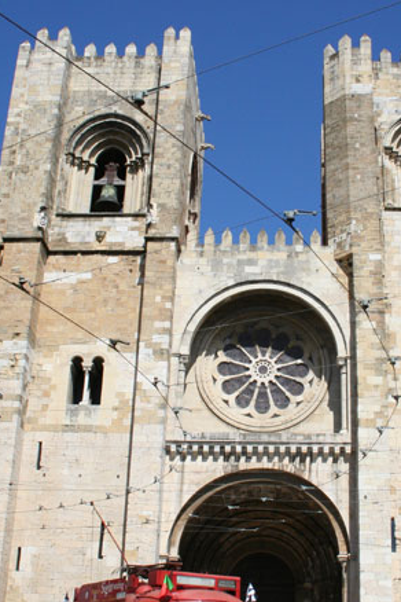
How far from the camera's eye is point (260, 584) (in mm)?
26674

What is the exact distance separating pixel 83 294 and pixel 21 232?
2.35m

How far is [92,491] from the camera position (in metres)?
20.6

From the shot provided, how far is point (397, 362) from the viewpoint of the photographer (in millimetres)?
21320

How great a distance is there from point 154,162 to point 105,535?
996 centimetres

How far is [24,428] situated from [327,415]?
752cm

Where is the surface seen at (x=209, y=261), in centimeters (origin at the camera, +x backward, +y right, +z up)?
(-2322, 24, 104)

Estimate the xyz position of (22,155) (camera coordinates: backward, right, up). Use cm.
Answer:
(-2438, -489, 399)

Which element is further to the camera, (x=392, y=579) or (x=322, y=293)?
(x=322, y=293)

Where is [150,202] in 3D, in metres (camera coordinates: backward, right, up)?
(-23.57, -1.34, 2.63)

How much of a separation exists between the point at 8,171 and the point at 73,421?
7.48 m

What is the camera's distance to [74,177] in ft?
82.0

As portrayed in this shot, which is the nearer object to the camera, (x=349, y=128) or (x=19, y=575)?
(x=19, y=575)

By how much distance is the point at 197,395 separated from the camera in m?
22.8

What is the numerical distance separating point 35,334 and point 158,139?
6.40 meters

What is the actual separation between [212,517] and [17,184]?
33.6ft

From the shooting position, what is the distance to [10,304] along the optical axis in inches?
882

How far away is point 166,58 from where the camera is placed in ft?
83.6

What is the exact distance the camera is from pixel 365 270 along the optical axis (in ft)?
72.4

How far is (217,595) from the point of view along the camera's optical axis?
1214 cm
